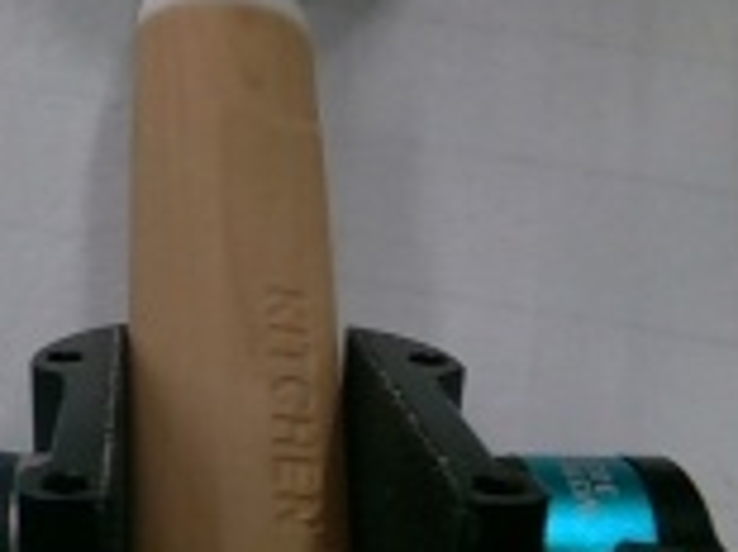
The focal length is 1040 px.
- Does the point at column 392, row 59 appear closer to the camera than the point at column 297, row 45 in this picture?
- no
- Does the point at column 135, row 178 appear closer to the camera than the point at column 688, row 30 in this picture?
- yes
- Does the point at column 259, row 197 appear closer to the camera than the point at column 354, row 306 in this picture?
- yes
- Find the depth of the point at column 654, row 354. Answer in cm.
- 13.2 centimeters
